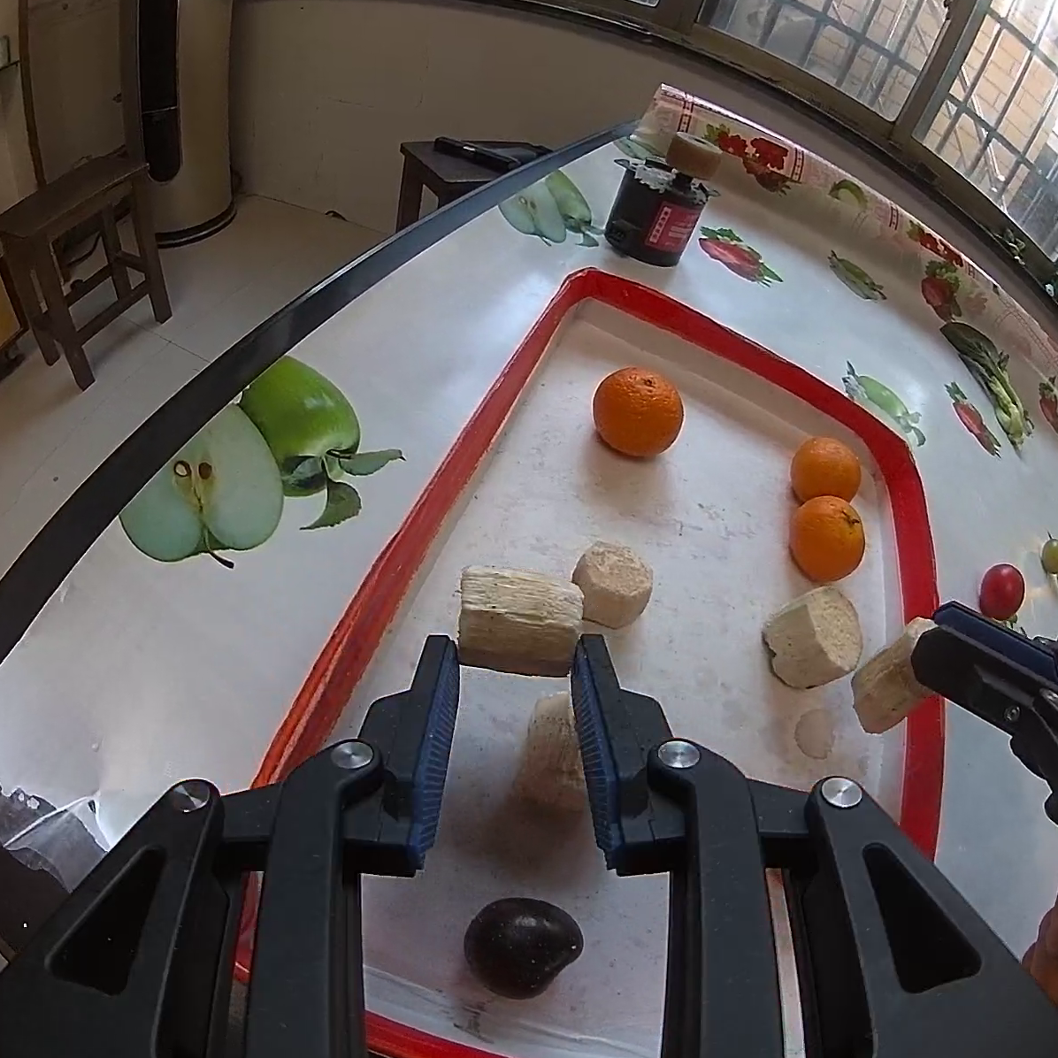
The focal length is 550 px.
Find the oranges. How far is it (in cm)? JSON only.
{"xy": [637, 410], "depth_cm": 19.8}
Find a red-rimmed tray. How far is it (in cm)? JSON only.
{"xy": [916, 496], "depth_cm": 22.3}
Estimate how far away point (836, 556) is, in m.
0.189
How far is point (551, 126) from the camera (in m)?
1.179
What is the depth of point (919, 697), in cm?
13.1
